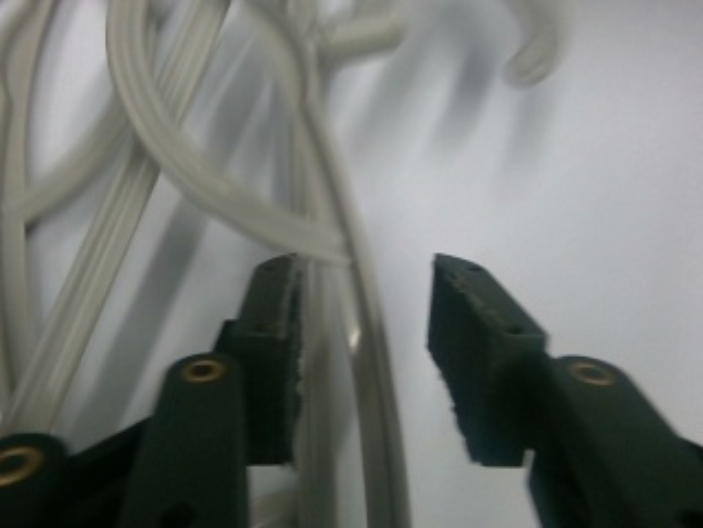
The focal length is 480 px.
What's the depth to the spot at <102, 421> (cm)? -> 11.9 cm
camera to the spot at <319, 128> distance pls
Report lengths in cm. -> 15.8 cm
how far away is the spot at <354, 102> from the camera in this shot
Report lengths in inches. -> 7.0 in
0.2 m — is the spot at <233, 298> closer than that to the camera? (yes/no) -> Yes
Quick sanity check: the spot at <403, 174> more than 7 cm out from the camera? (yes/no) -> Yes
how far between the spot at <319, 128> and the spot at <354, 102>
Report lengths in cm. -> 2.7 cm
